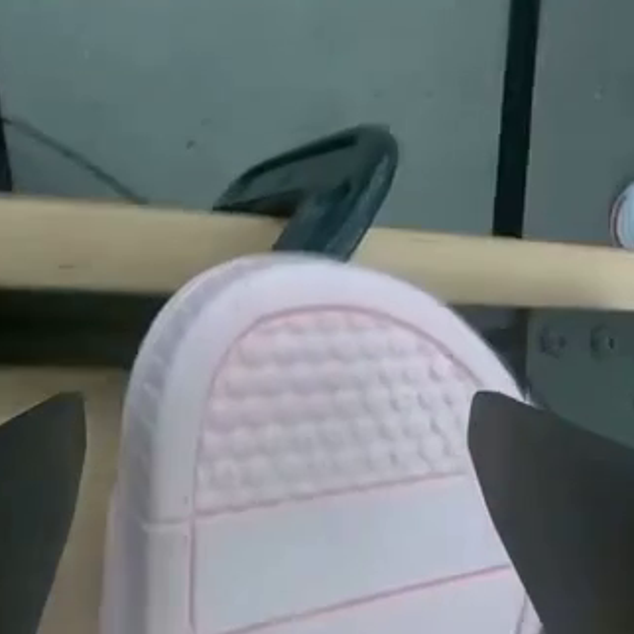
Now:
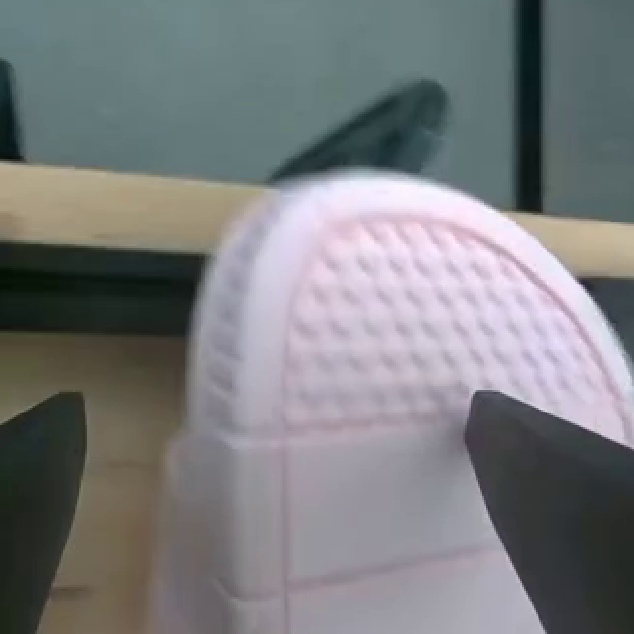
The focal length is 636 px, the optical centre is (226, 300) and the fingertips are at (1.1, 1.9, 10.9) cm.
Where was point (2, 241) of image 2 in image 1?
out of view
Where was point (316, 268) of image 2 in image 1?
[230, 365]
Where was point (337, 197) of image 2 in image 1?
[255, 293]
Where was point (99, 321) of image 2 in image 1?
[64, 353]
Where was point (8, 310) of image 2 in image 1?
out of view
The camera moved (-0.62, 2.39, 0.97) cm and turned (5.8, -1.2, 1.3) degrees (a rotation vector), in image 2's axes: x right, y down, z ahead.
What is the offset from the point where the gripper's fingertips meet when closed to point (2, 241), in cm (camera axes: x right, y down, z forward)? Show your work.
In image 1: out of view, so can't triangulate
Depth by eye ≈ 14.0 cm
Right of the camera = (x - centre x) · depth / focal length = (2 - 226) · 14.0 / 636 = -4.9 cm
Down from the camera = (y - centre y) · depth / focal length = (241 - 300) · 14.0 / 636 = -1.3 cm
From the fingertips = (right, down, depth) - fingertips = (-4.9, -1.3, 14.0) - (1.1, 1.9, 10.9) = (-6.0, -3.2, 3.1) cm
Between the fingers? no
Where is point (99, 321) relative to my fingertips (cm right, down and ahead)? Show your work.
In image 1: (64, 353)
Lens distortion: small
Without the rotation = (64, 353) rotated by (-5.8, 1.2, -1.3) degrees = (78, 422)
Disparity in y = 422 - 321 = 101 px
Pixels from centre = 422 - 300 = 122 px
Depth = (focal length · move down - pixels from centre · move ahead) / disparity = (636 · 2.39 - 122 · 0.97) / 101 = (1520.04 - 118.34) / 101 = 1401.7 / 101 = 13.9 cm
Right of the camera = (x - centre x) · depth / focal length = (99 - 226) · 13.9 / 636 = -2.8 cm
Down from the camera = (y - centre y) · depth / focal length = (321 - 300) · 13.9 / 636 = 0.5 cm
From the fingertips = (right, down, depth) - fingertips = (-2.8, 0.5, 13.9) - (1.1, 1.9, 10.9) = (-3.9, -1.4, 3.0) cm
Between the fingers? no
